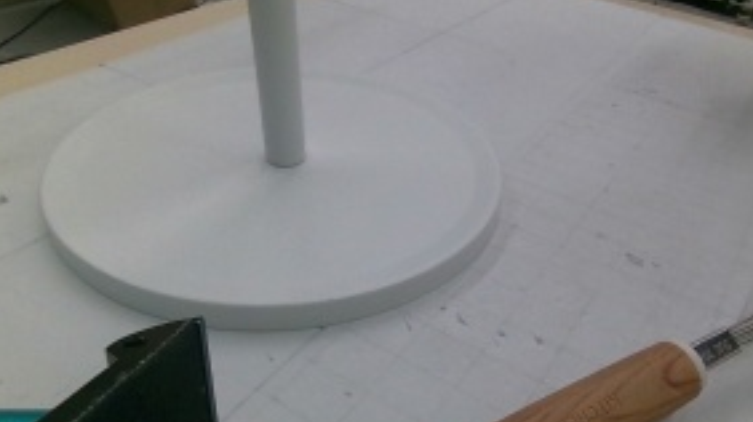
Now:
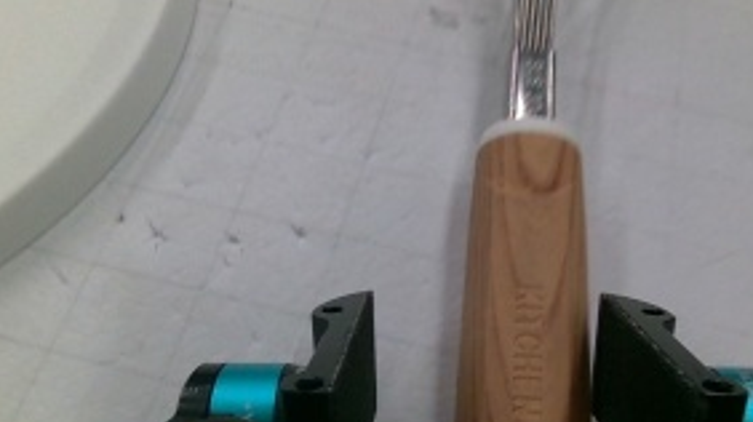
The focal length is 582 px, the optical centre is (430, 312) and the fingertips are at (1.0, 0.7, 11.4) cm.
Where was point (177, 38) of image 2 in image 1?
[486, 236]
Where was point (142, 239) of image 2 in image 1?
[453, 320]
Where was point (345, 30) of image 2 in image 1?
[576, 253]
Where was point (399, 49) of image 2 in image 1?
[606, 268]
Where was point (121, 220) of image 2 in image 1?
[443, 309]
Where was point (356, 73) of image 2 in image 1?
[580, 274]
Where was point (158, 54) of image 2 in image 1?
[479, 239]
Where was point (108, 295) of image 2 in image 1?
[432, 341]
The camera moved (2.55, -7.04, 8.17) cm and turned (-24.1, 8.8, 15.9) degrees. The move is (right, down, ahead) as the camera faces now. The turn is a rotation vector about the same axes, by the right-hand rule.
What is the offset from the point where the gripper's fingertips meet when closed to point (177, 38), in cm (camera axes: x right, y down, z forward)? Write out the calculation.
Same point in image 1: (486, 236)
Lens distortion: small
With the camera's turn undone = (486, 236) rotated by (24.1, -8.8, -15.9) degrees = (333, -44)
Parallax in x = 333 - 177 = 156 px
Pixels from centre = 333 - 430 = -97 px
Depth = (focal length * move right - pixels from centre * move ahead) / parallax = (582 * 2.55 - (-97) * 8.17) / 156 = (1484.1 - (-792.49)) / 156 = 2276.59 / 156 = 14.6 cm
Right of the camera = (x - centre x) * depth / focal length = (177 - 430) * 14.6 / 582 = -6.3 cm
Down from the camera = (y - centre y) * depth / focal length = (38 - 312) * 14.6 / 582 = -6.9 cm
From the fingertips = (right, down, depth) - fingertips = (-6.3, -6.9, 14.6) - (1.0, 0.7, 11.4) = (-7.3, -7.6, 3.2) cm
If I closed now, would that point be between the fingertips? no
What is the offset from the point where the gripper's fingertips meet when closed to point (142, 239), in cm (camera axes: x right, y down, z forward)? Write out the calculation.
Same point in image 1: (453, 320)
Lens distortion: small
With the camera's turn undone = (453, 320) rotated by (24.1, -8.8, -15.9) degrees = (326, 69)
Parallax in x = 326 - 142 = 184 px
Pixels from centre = 326 - 430 = -104 px
Depth = (focal length * move right - pixels from centre * move ahead) / parallax = (582 * 2.55 - (-104) * 8.17) / 184 = (1484.1 - (-849.68)) / 184 = 2333.78 / 184 = 12.7 cm
Right of the camera = (x - centre x) * depth / focal length = (142 - 430) * 12.7 / 582 = -6.3 cm
Down from the camera = (y - centre y) * depth / focal length = (239 - 312) * 12.7 / 582 = -1.6 cm
From the fingertips = (right, down, depth) - fingertips = (-6.3, -1.6, 12.7) - (1.0, 0.7, 11.4) = (-7.3, -2.3, 1.3) cm
If I closed now, would that point be between the fingertips? no
